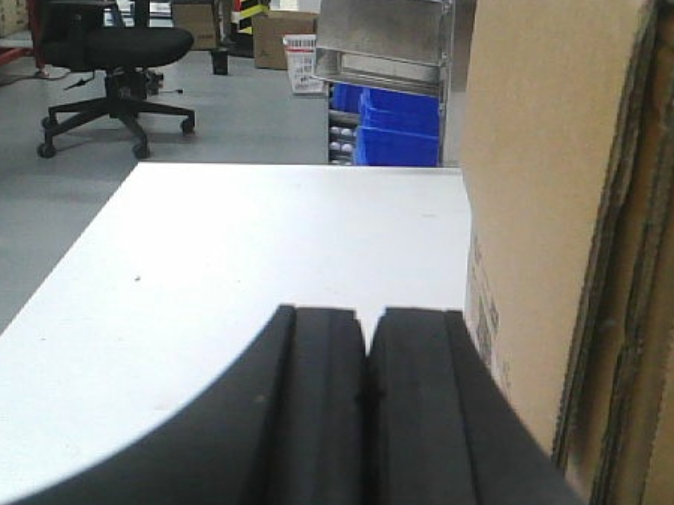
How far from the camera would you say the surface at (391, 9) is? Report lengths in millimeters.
765

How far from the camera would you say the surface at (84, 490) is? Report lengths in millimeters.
66

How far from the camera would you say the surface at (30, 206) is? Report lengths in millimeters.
2470

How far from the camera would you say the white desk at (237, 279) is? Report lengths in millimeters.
570

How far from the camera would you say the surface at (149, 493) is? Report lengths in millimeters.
67

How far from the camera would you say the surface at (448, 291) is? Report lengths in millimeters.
556

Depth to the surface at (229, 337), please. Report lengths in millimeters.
499

